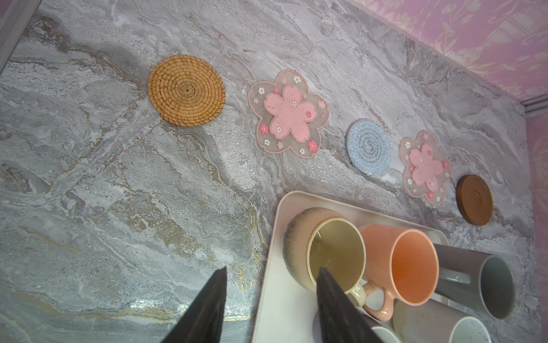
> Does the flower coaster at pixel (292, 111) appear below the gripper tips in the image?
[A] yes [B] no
[B] no
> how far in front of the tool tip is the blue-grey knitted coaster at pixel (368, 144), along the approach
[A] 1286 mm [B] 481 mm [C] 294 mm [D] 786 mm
[C] 294 mm
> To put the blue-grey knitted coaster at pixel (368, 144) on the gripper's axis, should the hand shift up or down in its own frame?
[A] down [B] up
[A] down
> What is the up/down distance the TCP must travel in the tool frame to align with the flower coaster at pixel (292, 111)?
19 mm up.
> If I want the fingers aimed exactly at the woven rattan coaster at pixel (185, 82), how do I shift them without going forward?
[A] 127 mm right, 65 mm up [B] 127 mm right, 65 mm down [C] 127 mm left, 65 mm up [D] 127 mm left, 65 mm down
[C] 127 mm left, 65 mm up
